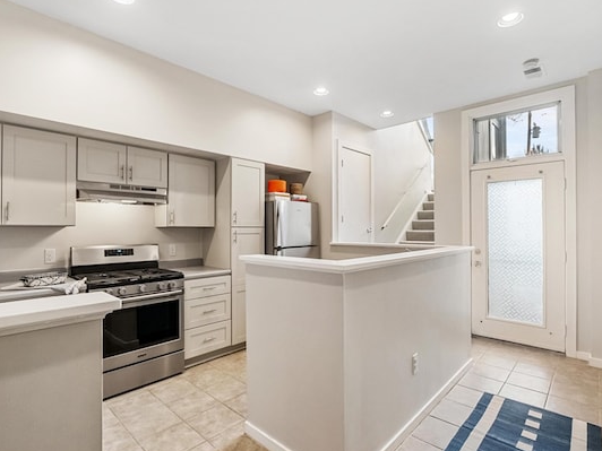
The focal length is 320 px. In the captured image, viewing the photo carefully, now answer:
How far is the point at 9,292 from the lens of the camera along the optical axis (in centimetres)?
224

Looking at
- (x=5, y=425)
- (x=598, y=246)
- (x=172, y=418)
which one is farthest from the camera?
(x=598, y=246)

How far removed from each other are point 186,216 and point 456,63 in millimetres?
3127

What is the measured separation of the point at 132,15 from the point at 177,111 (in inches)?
32.9

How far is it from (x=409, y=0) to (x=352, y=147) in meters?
2.46

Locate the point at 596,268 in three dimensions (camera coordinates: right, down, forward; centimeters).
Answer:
(290, 42, 314)

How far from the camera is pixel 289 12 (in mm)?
2428

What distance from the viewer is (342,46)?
2.87m

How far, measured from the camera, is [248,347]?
6.85 ft

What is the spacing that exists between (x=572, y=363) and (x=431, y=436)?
2162 millimetres

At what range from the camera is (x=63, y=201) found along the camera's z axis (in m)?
2.70

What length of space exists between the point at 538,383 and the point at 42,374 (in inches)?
135

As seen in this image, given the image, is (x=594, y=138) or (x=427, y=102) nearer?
(x=594, y=138)

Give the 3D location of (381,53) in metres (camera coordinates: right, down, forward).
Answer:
(0.74, -1.58, 2.98)

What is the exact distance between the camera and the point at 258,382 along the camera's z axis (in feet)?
6.57

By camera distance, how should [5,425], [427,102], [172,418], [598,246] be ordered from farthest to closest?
[427,102], [598,246], [172,418], [5,425]

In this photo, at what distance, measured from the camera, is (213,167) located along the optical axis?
148 inches

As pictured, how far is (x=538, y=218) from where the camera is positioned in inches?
140

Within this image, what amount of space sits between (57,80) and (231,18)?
139 cm

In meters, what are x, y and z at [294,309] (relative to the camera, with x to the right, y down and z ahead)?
(-0.03, 0.46, 1.78)

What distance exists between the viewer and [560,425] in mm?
2138

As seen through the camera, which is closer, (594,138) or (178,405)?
(178,405)

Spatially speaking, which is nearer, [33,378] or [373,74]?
[33,378]
